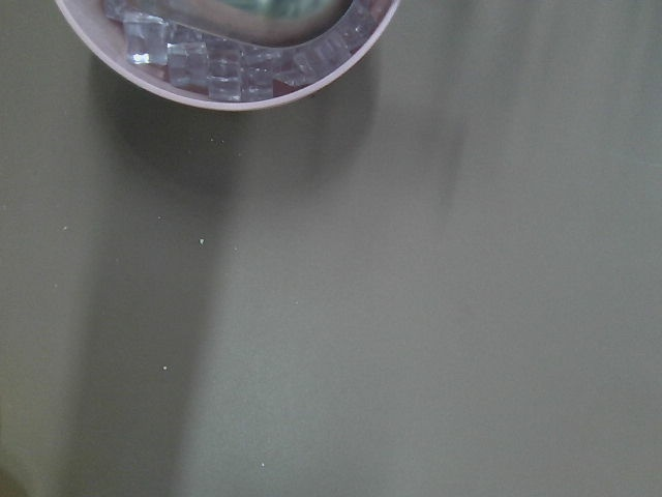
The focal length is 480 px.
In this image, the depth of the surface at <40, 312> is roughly 13.7 inches.
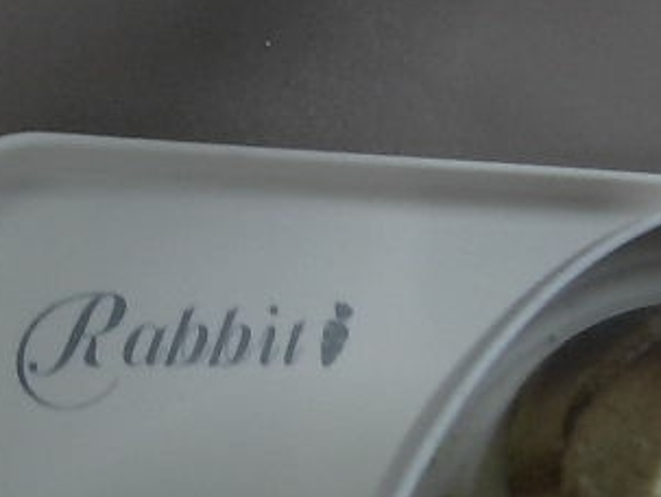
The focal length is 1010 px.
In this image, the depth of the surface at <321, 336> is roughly 10.7 inches.
